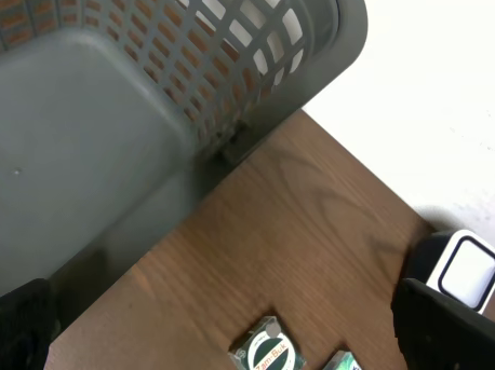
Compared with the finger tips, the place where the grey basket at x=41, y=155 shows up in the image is higher.
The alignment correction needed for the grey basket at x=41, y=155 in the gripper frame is 0.184 m to the left and 0.067 m down.
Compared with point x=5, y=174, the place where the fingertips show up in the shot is lower.
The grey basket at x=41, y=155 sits 0.326 m from the gripper's fingertips.
